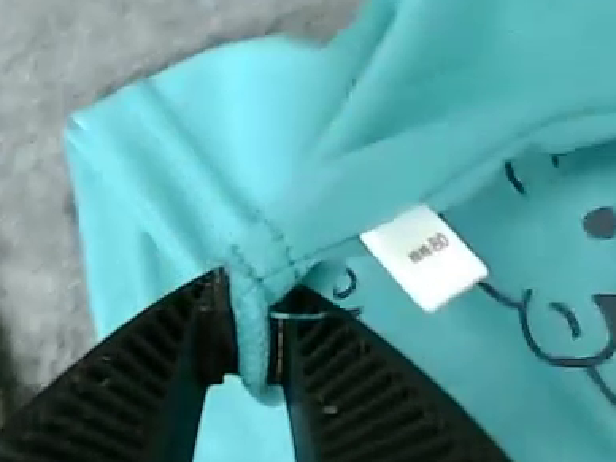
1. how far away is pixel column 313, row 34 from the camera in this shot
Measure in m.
It's about 0.176 m away.
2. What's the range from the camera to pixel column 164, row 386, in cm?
It's 9.9 cm away.
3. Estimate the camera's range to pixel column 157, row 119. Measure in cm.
Close to 16.3 cm.
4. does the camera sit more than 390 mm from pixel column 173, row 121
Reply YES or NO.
NO
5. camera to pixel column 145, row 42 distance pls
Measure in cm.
17.4 cm.
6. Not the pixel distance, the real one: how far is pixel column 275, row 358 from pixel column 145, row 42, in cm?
9.2 cm or so.
